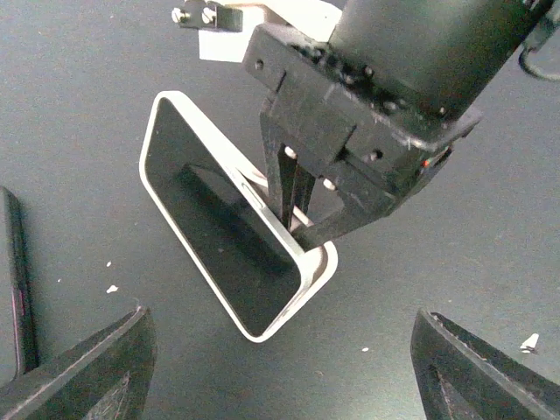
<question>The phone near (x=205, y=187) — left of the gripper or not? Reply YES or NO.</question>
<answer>YES.</answer>
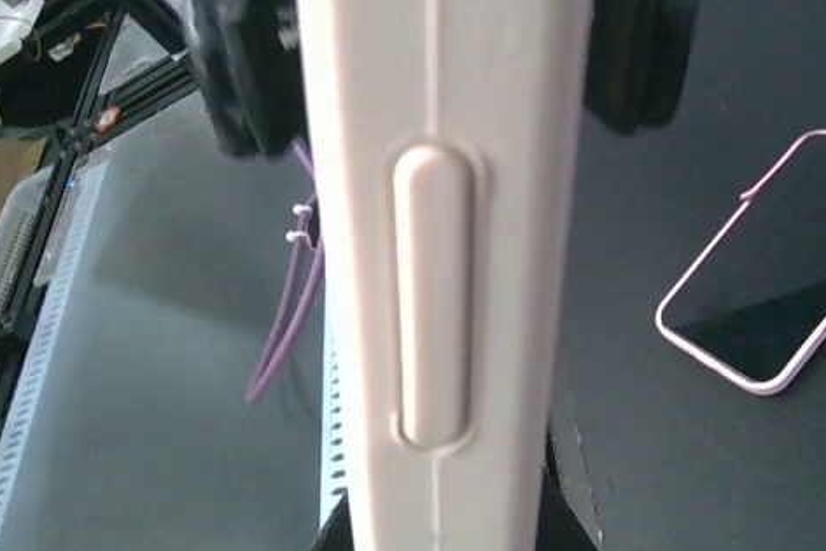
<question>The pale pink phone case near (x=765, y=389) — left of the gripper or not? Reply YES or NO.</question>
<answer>NO.</answer>
